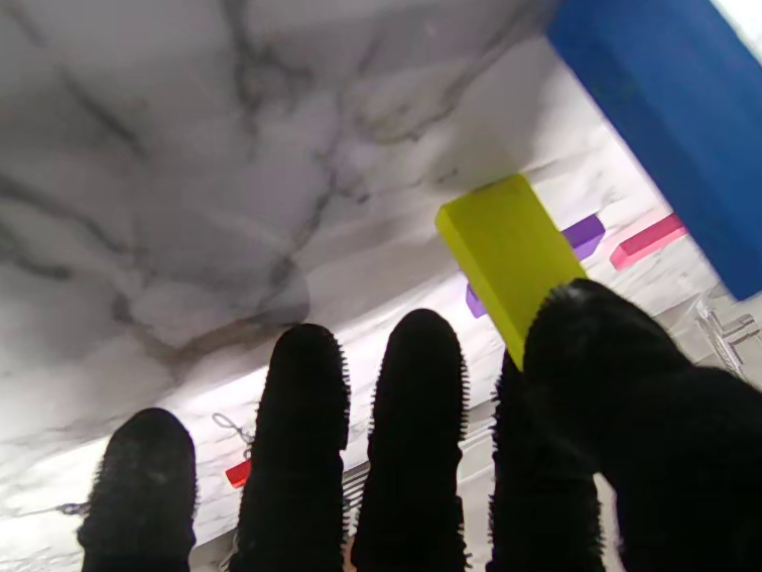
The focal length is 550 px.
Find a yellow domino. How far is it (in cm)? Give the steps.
Location: (512, 251)
Edge pixels: (474, 291), (565, 239)
Size in the image = sqrt((565 - 474)**2 + (291 - 239)**2) = 105 px
Real size ~ 2.2 cm
Depth = focal length * real size / size in the image = 550 * 2.2 / 105 = 11.5 cm
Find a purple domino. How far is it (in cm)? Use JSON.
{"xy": [589, 234], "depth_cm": 16.5}
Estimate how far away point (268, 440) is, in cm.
10.6
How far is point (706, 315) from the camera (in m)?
0.792
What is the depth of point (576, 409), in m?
0.074
